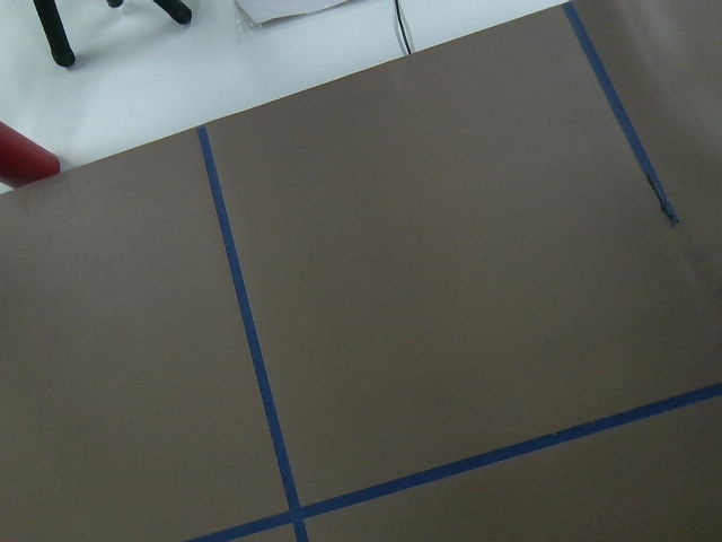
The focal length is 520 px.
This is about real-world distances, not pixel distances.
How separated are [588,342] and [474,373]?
0.103 meters

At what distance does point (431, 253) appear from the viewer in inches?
19.69

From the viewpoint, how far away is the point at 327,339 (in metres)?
0.497

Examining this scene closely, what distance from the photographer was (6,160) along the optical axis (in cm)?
59.5

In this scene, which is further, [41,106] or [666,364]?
[41,106]

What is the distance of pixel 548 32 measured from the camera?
53.1 centimetres

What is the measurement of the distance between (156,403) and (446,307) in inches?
11.49

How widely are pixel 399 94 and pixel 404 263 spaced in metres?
0.178

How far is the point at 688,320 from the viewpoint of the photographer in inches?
17.97

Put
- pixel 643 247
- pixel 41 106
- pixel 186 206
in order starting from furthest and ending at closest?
pixel 41 106
pixel 186 206
pixel 643 247

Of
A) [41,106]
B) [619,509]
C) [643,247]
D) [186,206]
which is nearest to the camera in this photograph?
[619,509]

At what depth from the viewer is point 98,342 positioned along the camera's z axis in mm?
527

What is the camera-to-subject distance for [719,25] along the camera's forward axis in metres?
0.509

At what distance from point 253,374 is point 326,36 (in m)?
0.440

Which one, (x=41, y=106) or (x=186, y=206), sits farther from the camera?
(x=41, y=106)

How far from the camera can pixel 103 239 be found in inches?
21.67

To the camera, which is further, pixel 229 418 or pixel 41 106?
pixel 41 106

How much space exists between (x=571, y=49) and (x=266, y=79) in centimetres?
36.4

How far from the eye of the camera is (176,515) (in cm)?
48.0

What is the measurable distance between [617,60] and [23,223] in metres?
0.641

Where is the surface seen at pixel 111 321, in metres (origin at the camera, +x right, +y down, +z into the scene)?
(-0.253, 0.047, 0.529)

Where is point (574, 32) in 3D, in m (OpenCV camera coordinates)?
(0.215, -0.244, 0.527)

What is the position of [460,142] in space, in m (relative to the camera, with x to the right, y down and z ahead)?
(0.098, -0.130, 0.519)
